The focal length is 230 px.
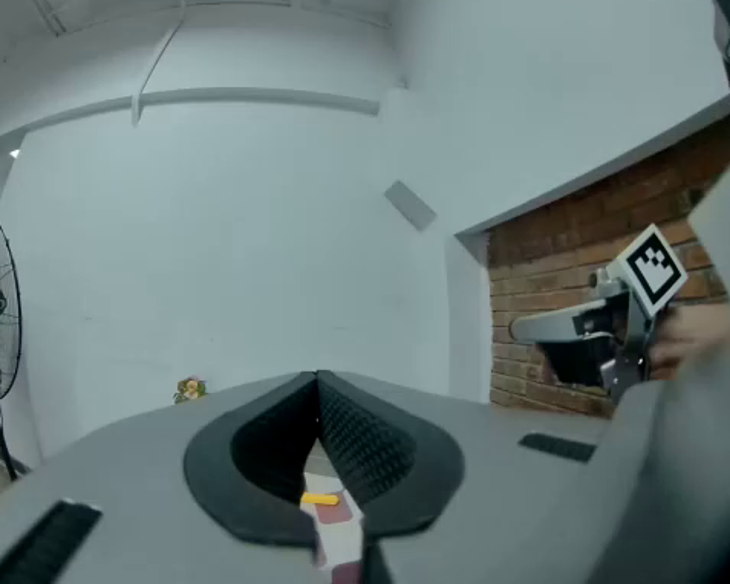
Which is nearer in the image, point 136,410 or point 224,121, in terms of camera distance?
point 136,410

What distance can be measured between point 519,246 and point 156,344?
4.448 feet

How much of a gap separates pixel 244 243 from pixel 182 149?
1.722 feet

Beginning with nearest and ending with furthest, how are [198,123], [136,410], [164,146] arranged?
[136,410] → [164,146] → [198,123]

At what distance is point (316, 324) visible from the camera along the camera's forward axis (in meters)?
0.841

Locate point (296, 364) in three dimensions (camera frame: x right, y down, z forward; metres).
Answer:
(-0.244, 0.271, 0.806)

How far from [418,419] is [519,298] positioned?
0.894 meters

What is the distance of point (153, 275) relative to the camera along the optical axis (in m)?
0.620

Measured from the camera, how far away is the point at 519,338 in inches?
9.79

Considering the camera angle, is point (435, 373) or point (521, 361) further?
point (435, 373)

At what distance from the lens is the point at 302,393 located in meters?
0.099

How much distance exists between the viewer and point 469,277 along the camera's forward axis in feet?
2.963

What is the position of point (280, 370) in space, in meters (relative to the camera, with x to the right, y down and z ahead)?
(-0.296, 0.293, 0.784)

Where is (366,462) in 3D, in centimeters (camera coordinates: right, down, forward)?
(0.3, 6.6, 8.0)

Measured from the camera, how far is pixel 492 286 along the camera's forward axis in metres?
0.910

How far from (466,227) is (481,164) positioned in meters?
0.231

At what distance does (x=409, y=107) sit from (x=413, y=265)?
2.438ft

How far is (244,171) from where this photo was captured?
0.760 metres

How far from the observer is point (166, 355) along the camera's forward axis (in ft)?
2.064

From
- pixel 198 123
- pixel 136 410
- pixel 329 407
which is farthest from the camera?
pixel 198 123

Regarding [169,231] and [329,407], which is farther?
[169,231]

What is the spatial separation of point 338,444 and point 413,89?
1.489 metres

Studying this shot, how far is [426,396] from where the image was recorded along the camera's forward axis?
9.5 cm
